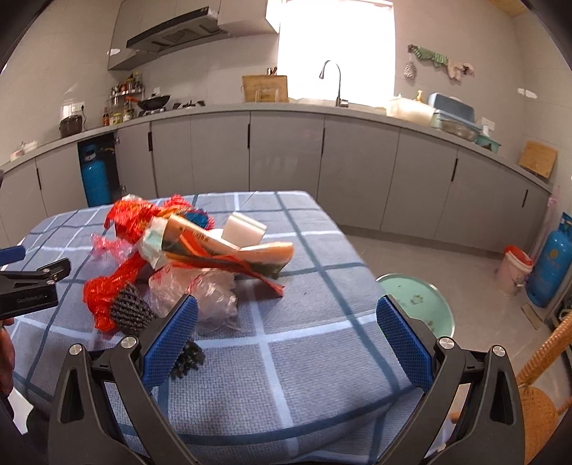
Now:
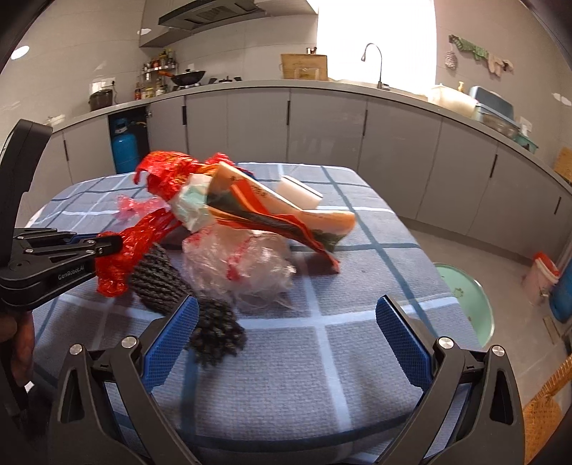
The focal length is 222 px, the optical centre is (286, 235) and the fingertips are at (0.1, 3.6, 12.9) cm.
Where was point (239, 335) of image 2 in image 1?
[196, 353]
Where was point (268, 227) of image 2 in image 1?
[213, 265]
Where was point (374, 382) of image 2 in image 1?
[312, 388]
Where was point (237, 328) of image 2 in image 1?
[195, 347]
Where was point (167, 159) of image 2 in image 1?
[130, 208]
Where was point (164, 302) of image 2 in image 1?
[137, 329]
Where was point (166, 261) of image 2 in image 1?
[137, 296]
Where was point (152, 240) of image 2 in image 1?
[125, 280]
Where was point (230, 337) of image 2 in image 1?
[190, 355]
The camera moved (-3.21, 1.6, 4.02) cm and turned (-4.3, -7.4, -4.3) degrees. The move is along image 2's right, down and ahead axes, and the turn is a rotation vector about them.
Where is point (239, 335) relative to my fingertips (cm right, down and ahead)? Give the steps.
Same point in image 1: (196, 353)
Lens distortion: too large to triangulate
Depth ≈ 14.7 cm
Right of the camera ≈ -3.4 cm
Down from the camera ≈ 7.3 cm
Offset = (right, down, depth) − fingertips = (-3.4, 7.3, 14.7) − (0.1, 3.6, 12.9) = (-3.5, 3.7, 1.8) cm
Would closing now pinch that exact spot? no
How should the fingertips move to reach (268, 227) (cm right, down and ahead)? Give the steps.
Same point in image 1: (213, 265)
Lens distortion: too large to triangulate
Depth ≈ 17.7 cm
Right of the camera = (x − centre x) × depth ÷ focal length = (268 − 286) × 17.7 ÷ 222 = -1.4 cm
Down from the camera = (y − centre y) × depth ÷ focal length = (227 − 235) × 17.7 ÷ 222 = -0.6 cm
Offset = (right, down, depth) − fingertips = (-1.4, -0.6, 17.7) − (0.1, 3.6, 12.9) = (-1.5, -4.2, 4.8) cm
Would closing now pinch that exact spot? no
